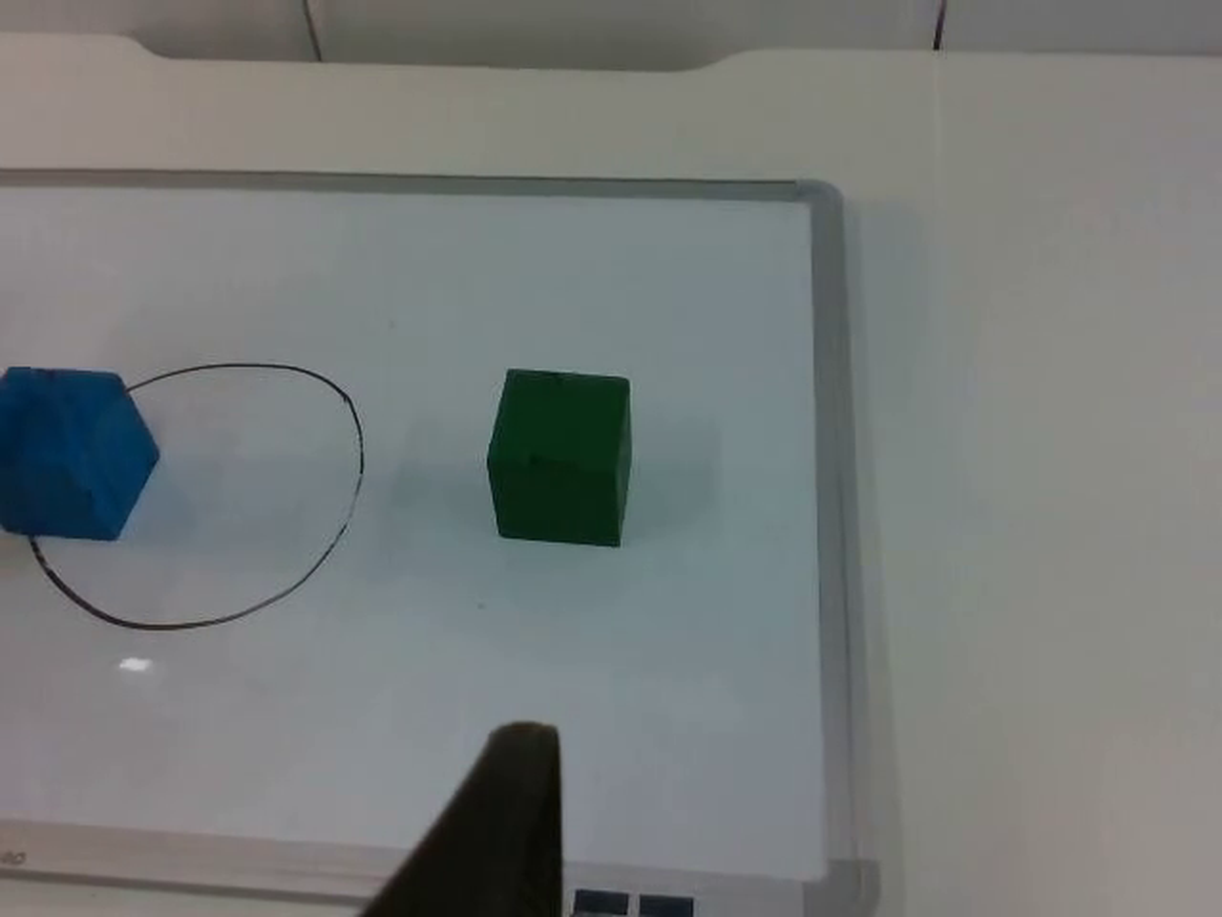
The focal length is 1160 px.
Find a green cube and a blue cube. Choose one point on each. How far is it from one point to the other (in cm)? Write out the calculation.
Green cube: pixel (562, 434), depth ≈ 43.9 cm
Blue cube: pixel (79, 449), depth ≈ 44.9 cm
Difference across the image ≈ 18.5 cm
Depth difference = 44.9 − 43.9 = 1.0 cm
Straight-line distance = √(difference across the image² + depth difference²) = √(18.5² + 1.0²) = 18.5 cm
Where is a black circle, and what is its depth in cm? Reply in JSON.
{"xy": [83, 602], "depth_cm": 46.6}
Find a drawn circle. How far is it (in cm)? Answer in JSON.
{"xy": [249, 501], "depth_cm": 49.5}
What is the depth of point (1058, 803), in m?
0.40
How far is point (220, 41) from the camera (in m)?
0.77
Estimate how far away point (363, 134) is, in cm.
67.7
